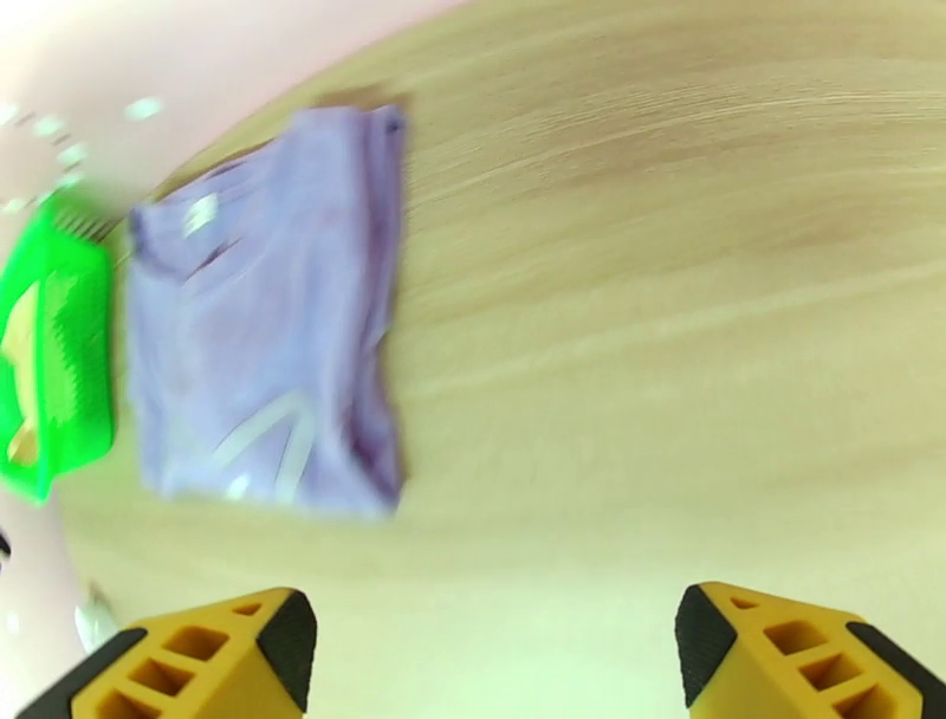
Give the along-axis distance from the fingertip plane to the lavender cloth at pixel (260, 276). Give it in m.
0.173 meters
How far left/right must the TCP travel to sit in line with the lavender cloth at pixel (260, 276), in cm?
12.0 centimeters left
